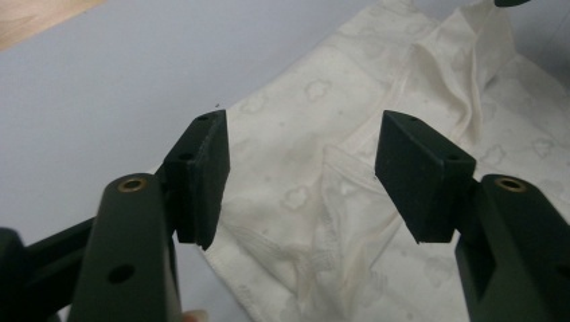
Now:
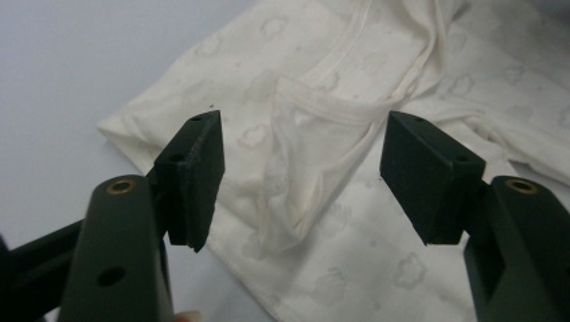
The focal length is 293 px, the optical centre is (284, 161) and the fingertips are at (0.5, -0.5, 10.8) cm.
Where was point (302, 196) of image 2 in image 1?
[345, 266]
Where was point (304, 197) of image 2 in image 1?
[346, 267]
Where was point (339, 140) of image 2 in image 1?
[380, 210]
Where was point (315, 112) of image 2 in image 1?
[360, 182]
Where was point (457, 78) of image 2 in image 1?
[489, 148]
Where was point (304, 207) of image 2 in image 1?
[345, 277]
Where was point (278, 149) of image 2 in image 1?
[329, 222]
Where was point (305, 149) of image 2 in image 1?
[349, 218]
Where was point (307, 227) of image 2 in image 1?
[347, 297]
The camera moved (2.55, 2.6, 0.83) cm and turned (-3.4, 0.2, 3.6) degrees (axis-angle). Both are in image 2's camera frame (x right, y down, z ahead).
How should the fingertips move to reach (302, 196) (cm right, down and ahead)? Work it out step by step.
In image 1: (345, 266)
Lens distortion: small
Corrected for the turn = (345, 266) rotated by (3.4, -0.2, -3.6) degrees = (349, 243)
Parallax in x = 349 - 302 = 47 px
Pixels from centre = 349 - 284 = 65 px
Depth = (focal length · move right - pixels from centre · move ahead) / parallax = (293 · 2.55 - 65 · 0.83) / 47 = (747.15 - 53.95) / 47 = 693.2 / 47 = 14.7 cm
Right of the camera = (x - centre x) · depth / focal length = (302 - 284) · 14.7 / 293 = 0.9 cm
Down from the camera = (y - centre y) · depth / focal length = (196 - 161) · 14.7 / 293 = 1.8 cm
Offset = (right, down, depth) - fingertips = (0.9, 1.8, 14.7) - (0.5, -0.5, 10.8) = (0.4, 2.3, 3.9) cm
Would the fingertips close on that exact spot? no
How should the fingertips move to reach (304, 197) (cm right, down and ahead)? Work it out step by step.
In image 1: (346, 267)
Lens distortion: small
Corrected for the turn = (346, 267) rotated by (3.4, -0.2, -3.6) degrees = (350, 244)
Parallax in y = 244 - 197 = 47 px
Pixels from centre = 244 - 161 = 83 px
Depth = (focal length · move down - pixels from centre · move ahead) / parallax = (293 · 2.6 - 83 · 0.83) / 47 = (761.8 - 68.89) / 47 = 692.91 / 47 = 14.7 cm
Right of the camera = (x - centre x) · depth / focal length = (304 - 284) · 14.7 / 293 = 1.0 cm
Down from the camera = (y - centre y) · depth / focal length = (197 - 161) · 14.7 / 293 = 1.8 cm
Offset = (right, down, depth) - fingertips = (1.0, 1.8, 14.7) - (0.5, -0.5, 10.8) = (0.5, 2.3, 3.9) cm
Would the fingertips close on that exact spot? no
